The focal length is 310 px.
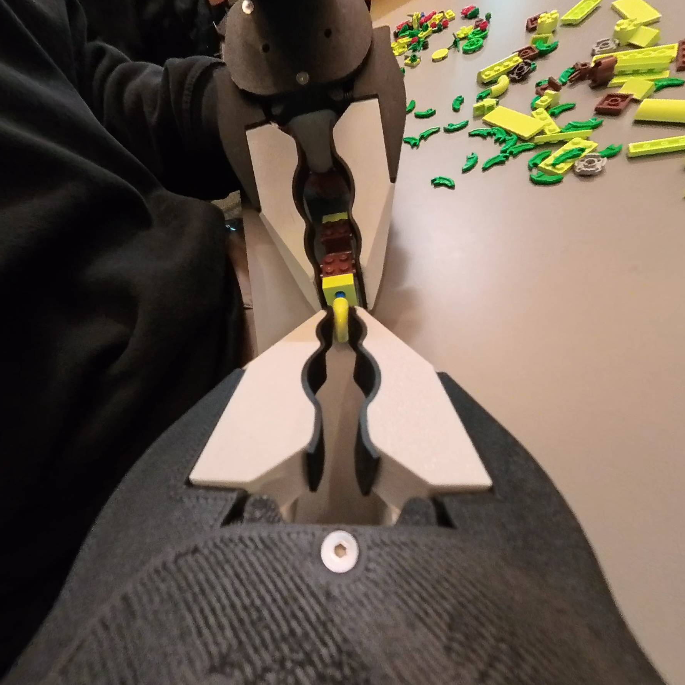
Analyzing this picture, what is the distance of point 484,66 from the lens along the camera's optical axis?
0.28 meters

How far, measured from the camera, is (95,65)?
0.27m

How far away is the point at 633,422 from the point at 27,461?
0.901ft

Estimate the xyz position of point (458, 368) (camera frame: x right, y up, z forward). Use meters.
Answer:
(0.061, -0.014, 0.164)

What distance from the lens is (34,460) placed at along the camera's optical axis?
0.15m

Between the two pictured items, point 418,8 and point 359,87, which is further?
point 418,8

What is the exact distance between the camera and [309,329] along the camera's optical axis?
0.372ft

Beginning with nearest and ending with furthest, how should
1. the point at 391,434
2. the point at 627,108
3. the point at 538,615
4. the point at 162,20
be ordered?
the point at 538,615 < the point at 391,434 < the point at 627,108 < the point at 162,20

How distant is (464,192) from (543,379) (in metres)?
0.14

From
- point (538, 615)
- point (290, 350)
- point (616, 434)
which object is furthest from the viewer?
point (616, 434)

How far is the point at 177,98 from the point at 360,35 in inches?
7.67

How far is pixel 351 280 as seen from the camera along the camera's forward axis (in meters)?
0.15

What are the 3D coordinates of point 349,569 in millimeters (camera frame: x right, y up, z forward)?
(1, -36, 50)

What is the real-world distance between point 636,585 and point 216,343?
9.43 inches

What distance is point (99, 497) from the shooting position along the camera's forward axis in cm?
18.2

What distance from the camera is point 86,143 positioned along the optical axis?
0.716 feet

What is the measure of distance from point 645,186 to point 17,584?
420mm

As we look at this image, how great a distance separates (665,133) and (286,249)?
9.57 inches

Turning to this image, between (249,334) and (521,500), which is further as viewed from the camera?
(249,334)

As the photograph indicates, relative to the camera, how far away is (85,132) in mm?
217

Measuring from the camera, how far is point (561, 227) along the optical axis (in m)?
0.18

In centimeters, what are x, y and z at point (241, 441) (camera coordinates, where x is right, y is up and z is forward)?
(-2.4, -2.3, 7.3)

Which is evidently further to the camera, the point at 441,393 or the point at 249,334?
the point at 249,334
